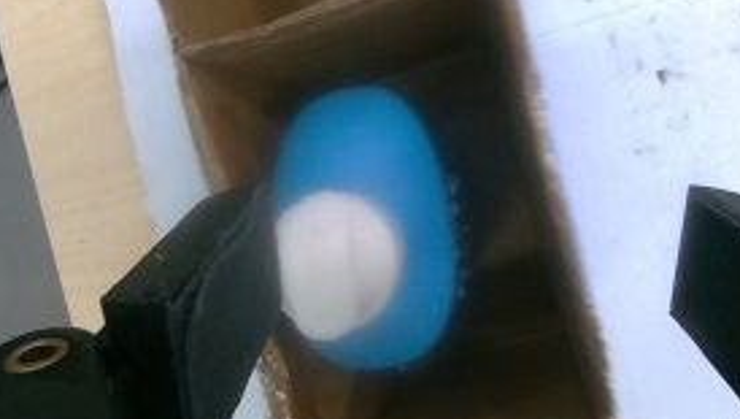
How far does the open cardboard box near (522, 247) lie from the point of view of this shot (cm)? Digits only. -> 31.4
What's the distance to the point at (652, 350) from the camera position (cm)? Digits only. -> 30.4
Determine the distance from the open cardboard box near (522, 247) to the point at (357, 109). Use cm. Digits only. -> 17.8
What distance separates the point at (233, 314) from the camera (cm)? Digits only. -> 8.6
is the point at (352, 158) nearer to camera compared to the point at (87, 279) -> yes
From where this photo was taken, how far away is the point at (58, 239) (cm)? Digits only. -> 38.4
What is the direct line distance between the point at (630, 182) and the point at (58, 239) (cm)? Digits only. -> 34.6
